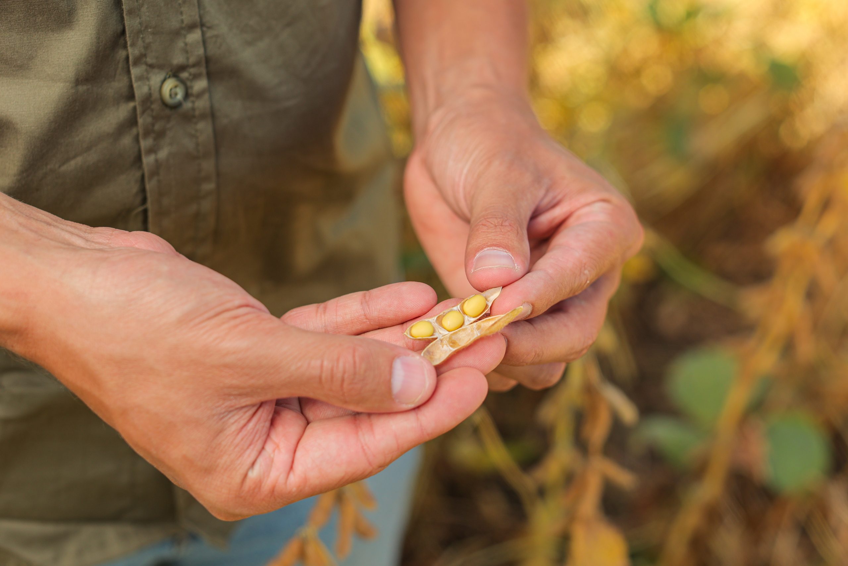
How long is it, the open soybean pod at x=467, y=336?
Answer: 0.042 meters.
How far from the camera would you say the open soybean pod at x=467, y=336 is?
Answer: 0.331 meters.
